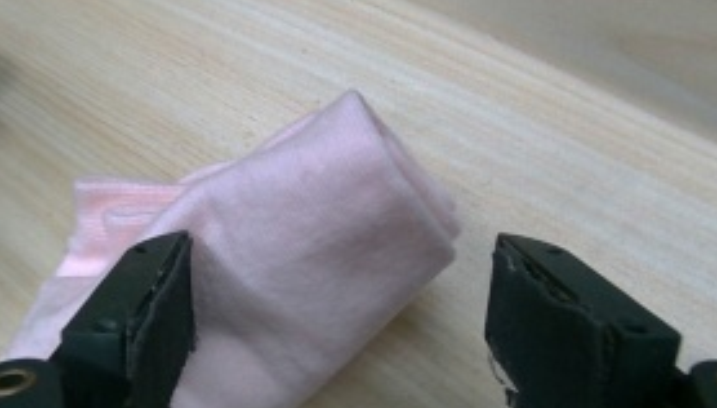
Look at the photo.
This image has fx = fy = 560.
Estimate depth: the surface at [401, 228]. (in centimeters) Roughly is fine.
Approx. 9 cm.

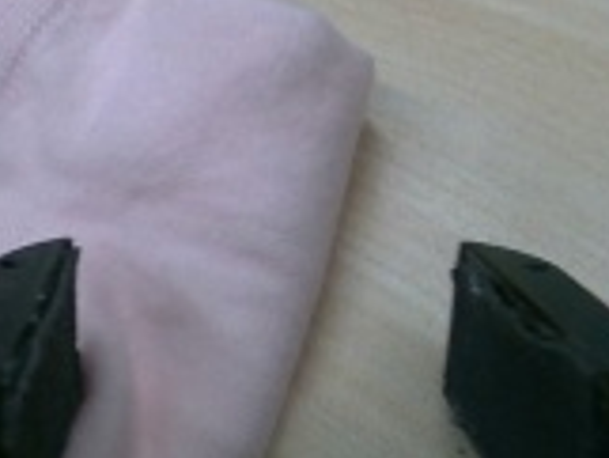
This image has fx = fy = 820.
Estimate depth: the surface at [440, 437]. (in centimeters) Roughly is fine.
Approx. 11 cm.

